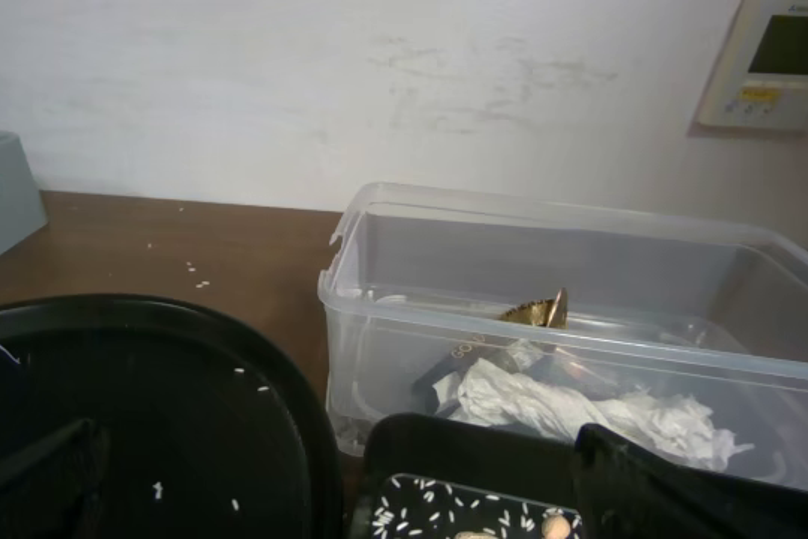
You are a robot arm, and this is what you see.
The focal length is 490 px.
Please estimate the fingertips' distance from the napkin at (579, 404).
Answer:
My estimate: 232 mm.
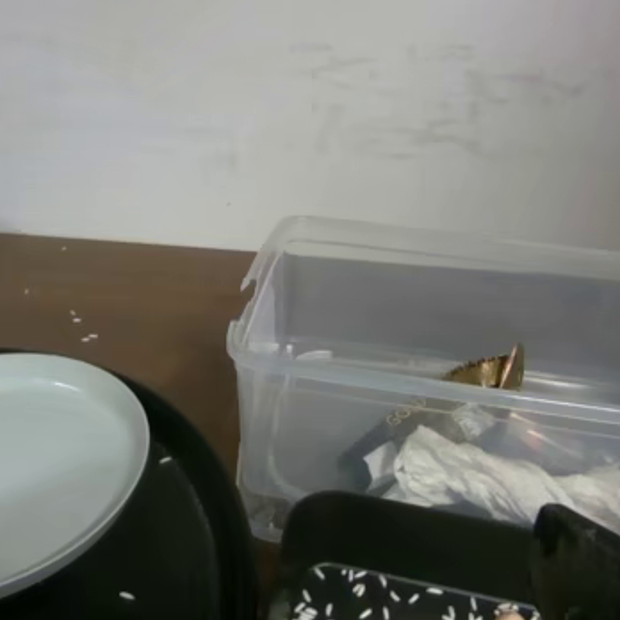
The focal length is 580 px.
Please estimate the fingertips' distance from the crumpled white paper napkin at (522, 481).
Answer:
My estimate: 230 mm.
